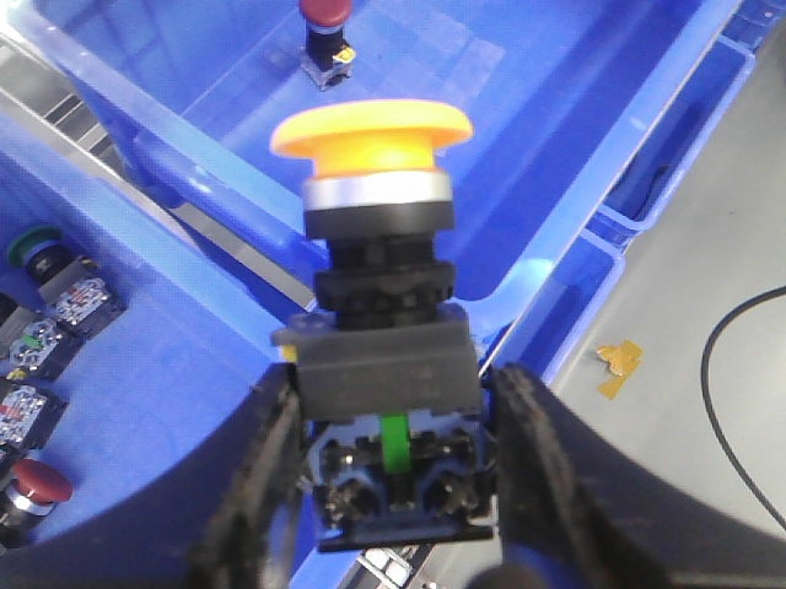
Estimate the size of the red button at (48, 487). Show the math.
True size: about 3.7 cm
Edges: (12, 466), (68, 500)
Size in the image = sqrt((68 - 12)^2 + (500 - 466)^2) = 66 px
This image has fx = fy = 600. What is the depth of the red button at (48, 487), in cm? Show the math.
Distance = focal length * true size / size in the image = 600 * 3.7 / 66 = 33.6 cm
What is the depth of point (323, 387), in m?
0.111
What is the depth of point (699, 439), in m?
1.194
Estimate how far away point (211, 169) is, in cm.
31.7
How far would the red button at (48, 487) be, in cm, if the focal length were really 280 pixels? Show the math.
Distance = focal length * true size / size in the image = 280 * 3.7 / 66 = 15.7 cm
